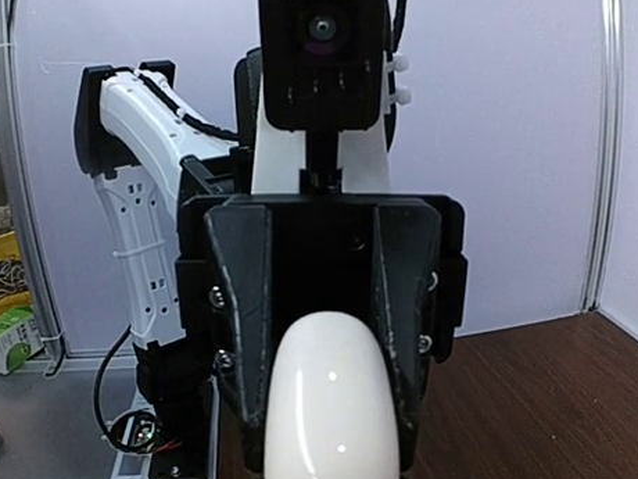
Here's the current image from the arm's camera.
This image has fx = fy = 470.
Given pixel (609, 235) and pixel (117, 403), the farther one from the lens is pixel (609, 235).
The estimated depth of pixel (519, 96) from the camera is 28.0 inches.
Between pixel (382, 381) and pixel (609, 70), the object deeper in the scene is pixel (609, 70).
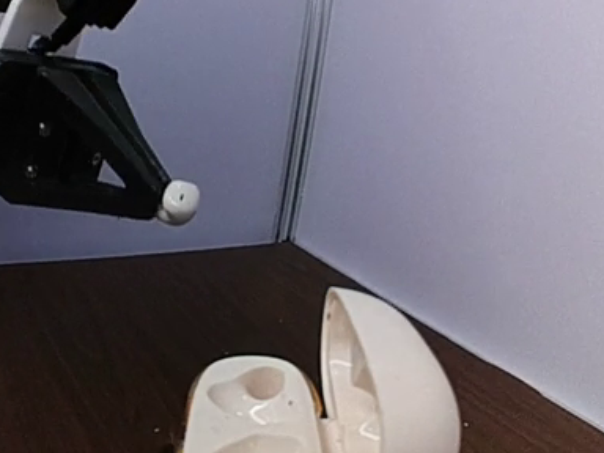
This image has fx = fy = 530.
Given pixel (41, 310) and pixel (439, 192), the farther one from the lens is pixel (439, 192).
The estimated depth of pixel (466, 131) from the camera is 27.0 inches.
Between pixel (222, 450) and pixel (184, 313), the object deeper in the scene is pixel (184, 313).
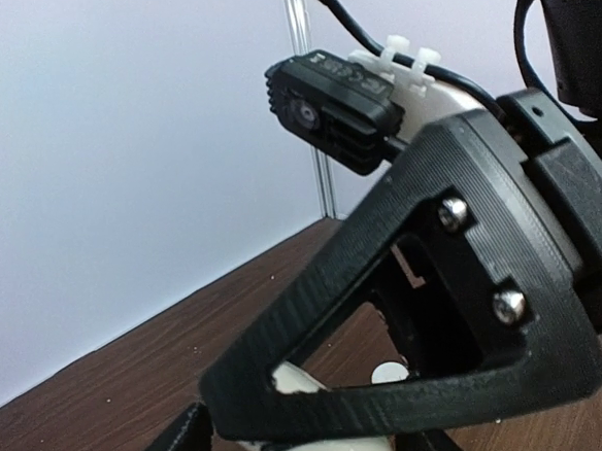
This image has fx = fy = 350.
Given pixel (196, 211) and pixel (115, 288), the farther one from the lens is pixel (196, 211).
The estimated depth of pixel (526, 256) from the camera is 2.2 inches.
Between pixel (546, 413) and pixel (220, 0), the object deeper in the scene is pixel (220, 0).
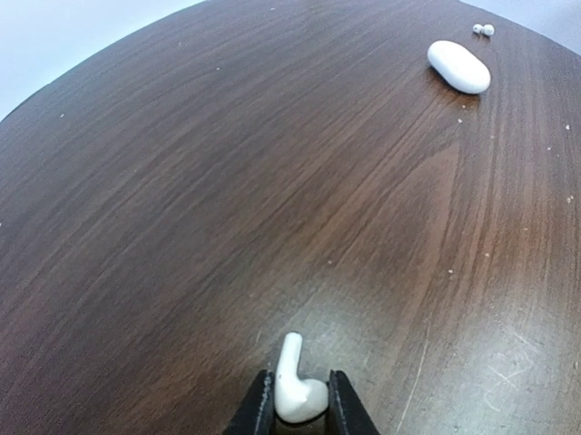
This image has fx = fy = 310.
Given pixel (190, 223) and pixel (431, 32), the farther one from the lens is pixel (431, 32).
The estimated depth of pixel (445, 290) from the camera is 4.5 inches.
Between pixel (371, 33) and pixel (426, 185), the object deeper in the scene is pixel (371, 33).
